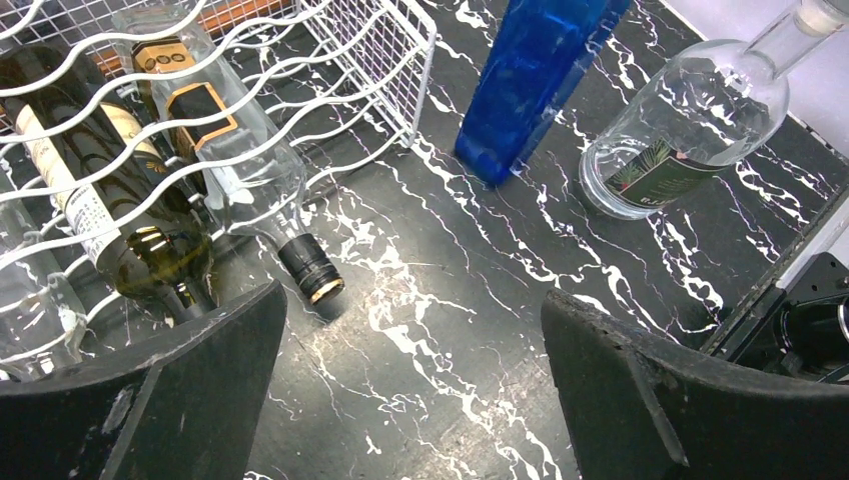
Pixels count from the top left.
Operator: Does the label at (662, 174) appear somewhere other than right of the photo's centre?
Robot: no
Operator: If the camera had to face the label at (662, 174) squarely, which way would it rotate, right or left?
Robot: right
Operator: From the camera's view, which of right or left makes the statement 'the black cap at (313, 272) lies to the ___ of the dark bottle at (151, 257)' untrue?
Robot: left
Operator: If a card slides sideways across the lens and the black cap at (313, 272) is still visible after the dark bottle at (151, 257) is hidden, which side did the card come from, left or right?
Robot: left
Operator: If a waterline drawn on the image rose steadily from its bottom edge, which of the dark bottle at (151, 257) or the label at (662, 174) would it reach first?
Robot: the dark bottle
